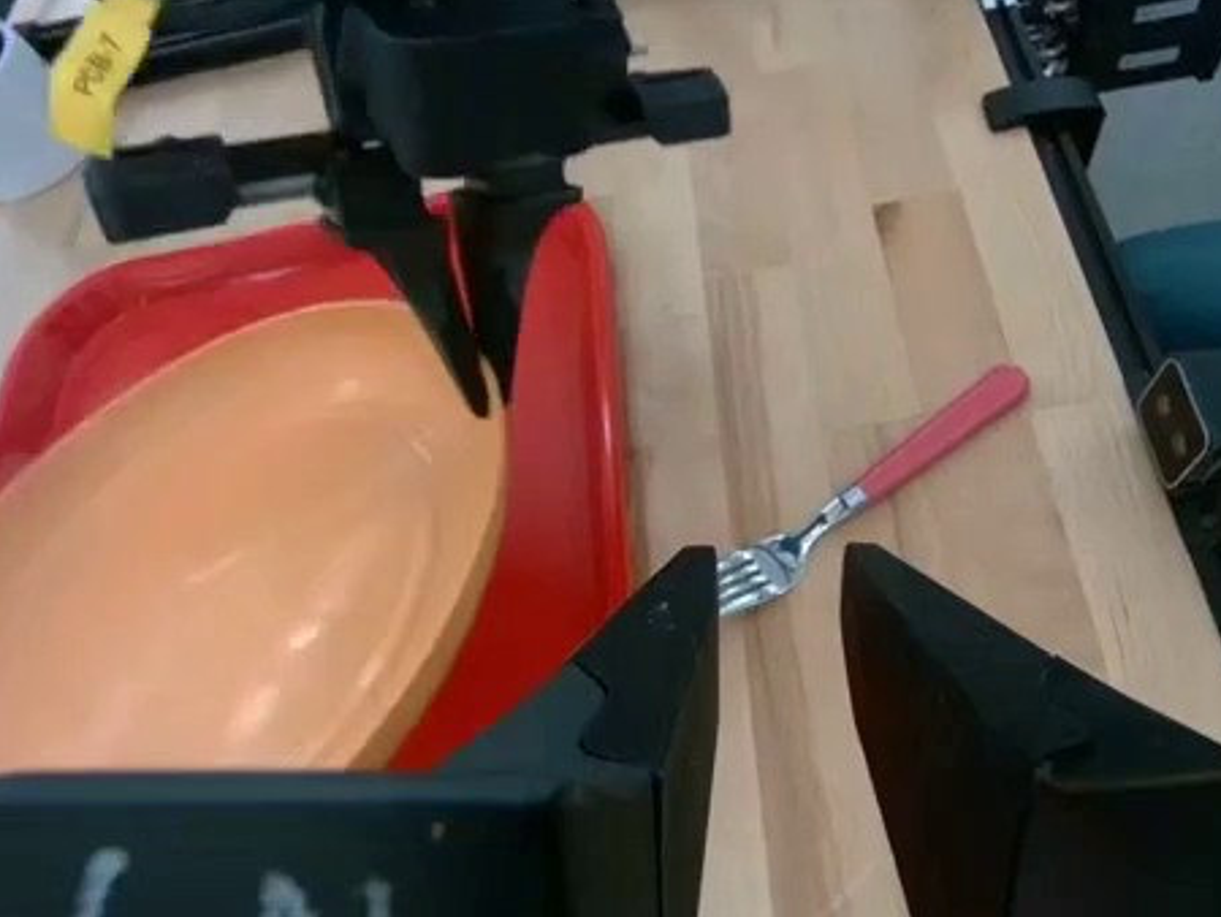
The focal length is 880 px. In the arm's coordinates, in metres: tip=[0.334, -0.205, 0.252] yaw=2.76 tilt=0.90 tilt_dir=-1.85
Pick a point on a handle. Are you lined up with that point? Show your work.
Handle: pixel (997, 392)
Going straight down, the gripper lands at: (819, 847)
Error right in the picture ≈ 0.094 m
Error up in the picture ≈ 0.185 m
Picture right, in the arm's axes = (cos(yaw), sin(yaw)) = (cos(2.76), sin(2.76)) = (-0.928, 0.372)
Picture up, in the arm's axes = (-sin(yaw), cos(yaw)) = (-0.372, -0.928)
Move = error right · picture right + error up · picture up = 0.094 · (-0.928, 0.372) + 0.185 · (-0.372, -0.928) = (-0.156, -0.137) m
Target = tip + move = (0.334, -0.205) + (-0.156, -0.137) = (0.178, -0.342) m
Length of the move = √((-0.156)² + (-0.137)²) = 0.208 m
Lined up (within 0.02 m)? 0.208 ≥ 0.02, so no
